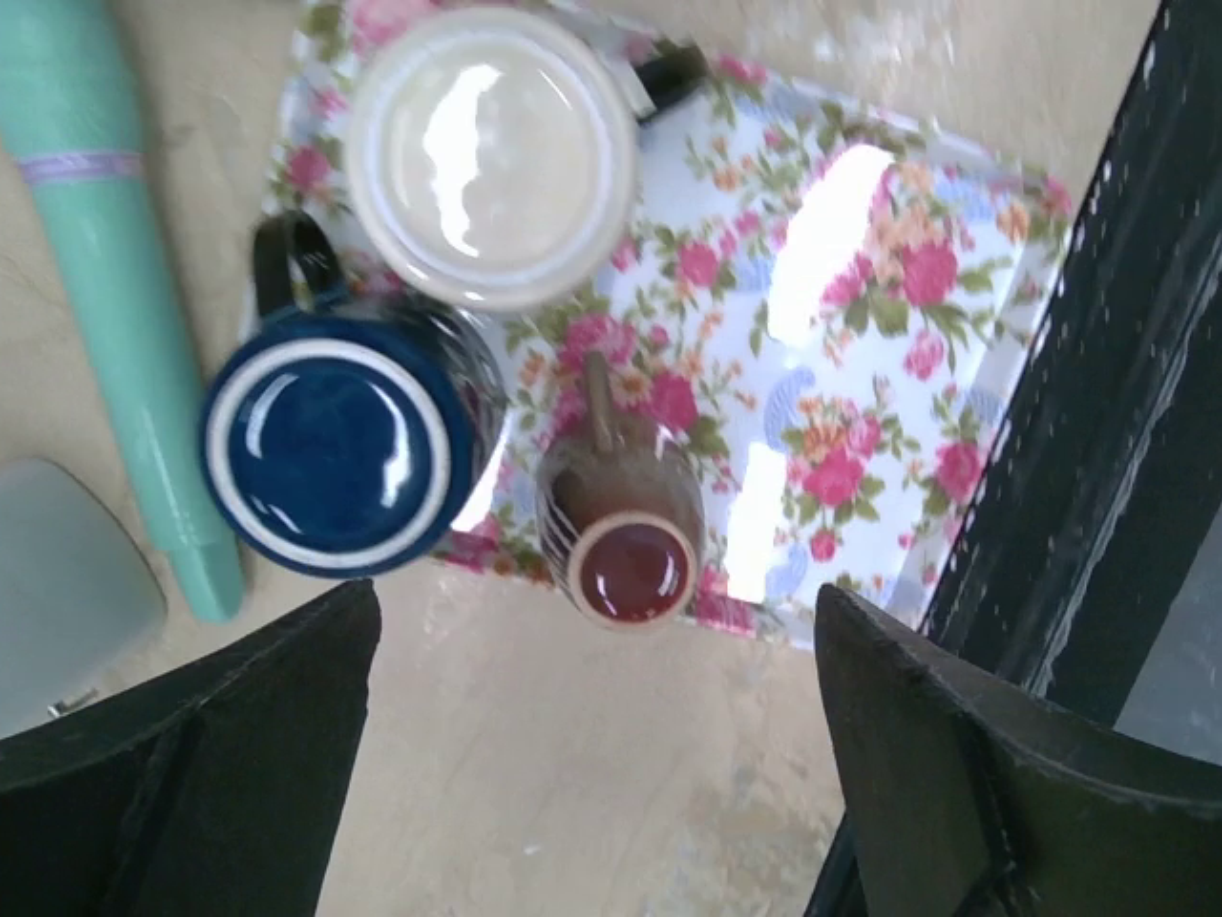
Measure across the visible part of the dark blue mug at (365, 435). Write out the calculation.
True size ≈ 7.7 cm
Endpoints: (236, 354), (465, 499)
Size in the image = √((465 − 236)² + (499 − 354)²) = 271 px
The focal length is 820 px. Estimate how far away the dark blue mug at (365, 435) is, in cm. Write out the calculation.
Distance = focal length × true size ÷ size in the image = 820 × 7.7 ÷ 271 = 23.3 cm
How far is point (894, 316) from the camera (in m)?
0.334
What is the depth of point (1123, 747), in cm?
7.8
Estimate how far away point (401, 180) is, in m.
0.225
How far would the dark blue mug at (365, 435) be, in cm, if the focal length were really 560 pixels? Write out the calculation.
Distance = focal length × true size ÷ size in the image = 560 × 7.7 ÷ 271 = 15.9 cm
